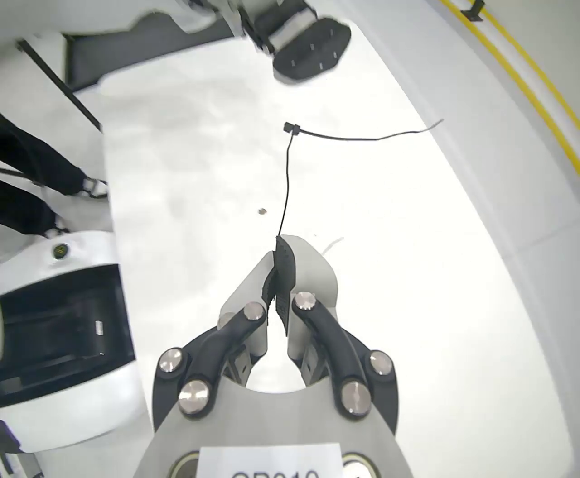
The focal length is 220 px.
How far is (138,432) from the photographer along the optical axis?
74.0cm

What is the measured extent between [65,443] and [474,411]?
0.841 meters

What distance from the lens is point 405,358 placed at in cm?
29.8

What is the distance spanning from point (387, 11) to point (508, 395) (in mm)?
2087

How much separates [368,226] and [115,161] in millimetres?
442

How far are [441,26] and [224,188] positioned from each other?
203.4 cm

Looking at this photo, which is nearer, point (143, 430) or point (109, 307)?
point (109, 307)

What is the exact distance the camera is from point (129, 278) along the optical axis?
1.074 feet

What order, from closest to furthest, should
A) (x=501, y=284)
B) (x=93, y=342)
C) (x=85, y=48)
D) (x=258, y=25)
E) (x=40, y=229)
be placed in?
(x=258, y=25), (x=501, y=284), (x=93, y=342), (x=85, y=48), (x=40, y=229)

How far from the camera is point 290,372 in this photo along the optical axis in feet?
0.968

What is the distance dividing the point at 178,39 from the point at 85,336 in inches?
38.36

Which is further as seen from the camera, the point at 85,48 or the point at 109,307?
the point at 85,48

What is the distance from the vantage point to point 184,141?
39.0 cm

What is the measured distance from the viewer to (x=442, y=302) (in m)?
0.319

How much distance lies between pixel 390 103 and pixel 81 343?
35.84 inches

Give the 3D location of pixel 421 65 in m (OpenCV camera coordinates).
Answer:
(0.855, -1.028, 1.223)

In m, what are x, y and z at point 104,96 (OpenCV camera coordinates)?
(-0.340, -0.274, 0.409)

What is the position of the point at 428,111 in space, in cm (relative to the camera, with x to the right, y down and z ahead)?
(81.5, -68.2, 113.4)

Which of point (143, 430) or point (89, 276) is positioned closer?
point (89, 276)

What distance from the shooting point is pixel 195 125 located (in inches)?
15.75

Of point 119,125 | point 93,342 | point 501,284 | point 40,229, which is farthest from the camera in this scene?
point 40,229

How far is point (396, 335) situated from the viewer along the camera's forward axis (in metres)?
0.307

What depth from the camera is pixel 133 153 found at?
1.246ft
